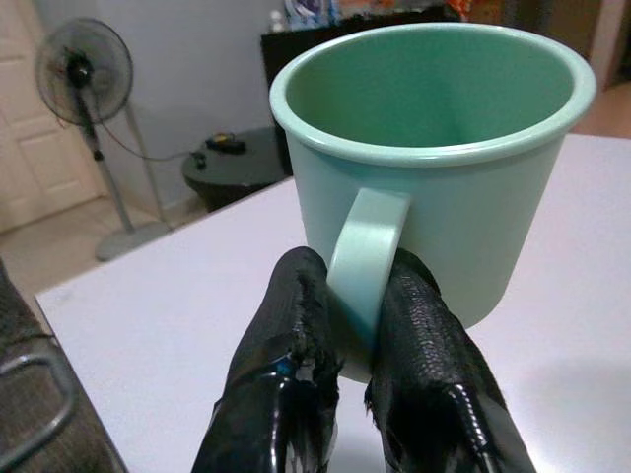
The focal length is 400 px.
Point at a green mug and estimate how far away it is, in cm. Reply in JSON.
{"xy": [433, 168], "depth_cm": 8.1}
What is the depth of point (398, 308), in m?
0.069
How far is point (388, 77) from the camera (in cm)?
14.2
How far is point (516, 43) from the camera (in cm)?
11.6
